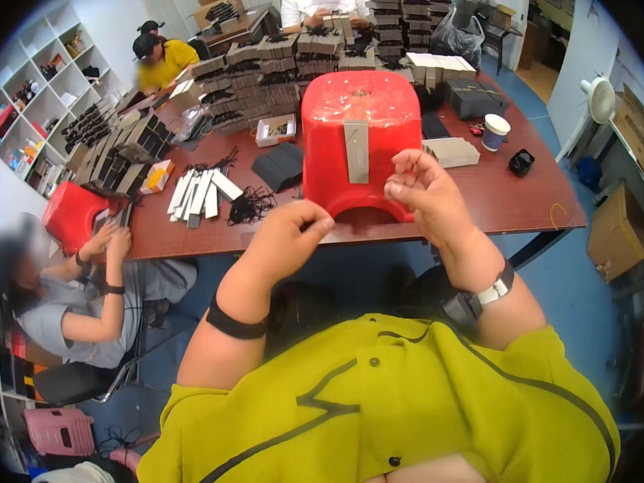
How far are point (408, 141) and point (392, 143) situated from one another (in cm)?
2.8

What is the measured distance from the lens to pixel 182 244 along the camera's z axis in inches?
21.59

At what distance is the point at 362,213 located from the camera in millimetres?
506

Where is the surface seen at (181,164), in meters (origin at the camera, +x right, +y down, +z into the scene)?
(-0.462, -0.260, 0.701)

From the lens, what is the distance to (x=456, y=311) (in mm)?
265

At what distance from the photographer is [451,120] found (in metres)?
0.628

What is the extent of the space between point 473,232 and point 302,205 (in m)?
0.213

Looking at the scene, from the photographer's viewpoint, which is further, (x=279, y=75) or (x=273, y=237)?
(x=279, y=75)

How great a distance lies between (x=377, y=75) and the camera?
1.316 ft

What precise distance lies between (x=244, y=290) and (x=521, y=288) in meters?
0.361

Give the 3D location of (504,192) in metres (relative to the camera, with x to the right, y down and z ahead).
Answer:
(0.458, -0.128, 0.488)

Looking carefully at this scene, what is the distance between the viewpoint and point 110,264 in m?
0.498

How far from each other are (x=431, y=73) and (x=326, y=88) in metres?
0.505

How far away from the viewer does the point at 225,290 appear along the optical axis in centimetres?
27.4

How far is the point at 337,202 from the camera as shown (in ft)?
1.562

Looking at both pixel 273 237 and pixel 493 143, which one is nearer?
pixel 273 237

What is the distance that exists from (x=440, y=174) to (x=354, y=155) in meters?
0.138

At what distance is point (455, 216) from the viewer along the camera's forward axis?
0.837ft

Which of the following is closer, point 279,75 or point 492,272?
point 492,272

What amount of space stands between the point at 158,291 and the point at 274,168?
84.8cm

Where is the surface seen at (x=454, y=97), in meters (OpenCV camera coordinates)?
(0.416, -0.452, 0.597)
